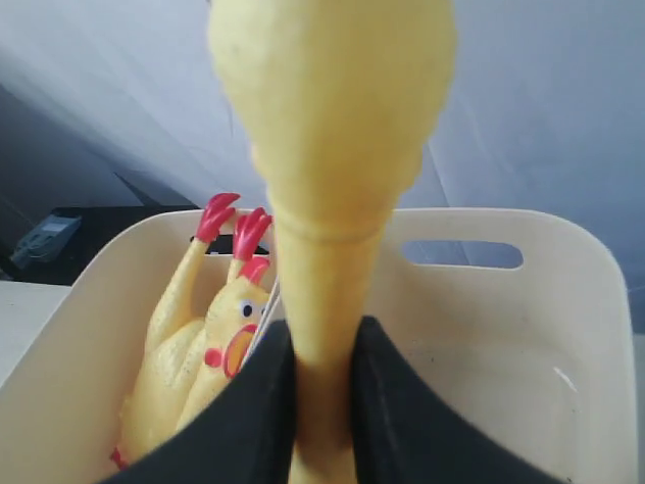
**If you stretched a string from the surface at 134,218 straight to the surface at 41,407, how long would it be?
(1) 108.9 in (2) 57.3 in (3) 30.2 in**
3

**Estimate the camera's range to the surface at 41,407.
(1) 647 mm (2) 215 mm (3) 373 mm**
3

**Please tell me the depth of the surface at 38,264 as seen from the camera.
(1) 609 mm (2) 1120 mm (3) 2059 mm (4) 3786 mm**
2

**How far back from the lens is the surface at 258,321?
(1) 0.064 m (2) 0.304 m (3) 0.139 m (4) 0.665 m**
2

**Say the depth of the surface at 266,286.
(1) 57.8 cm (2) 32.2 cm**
2

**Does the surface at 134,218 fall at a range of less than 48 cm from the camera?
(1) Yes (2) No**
2

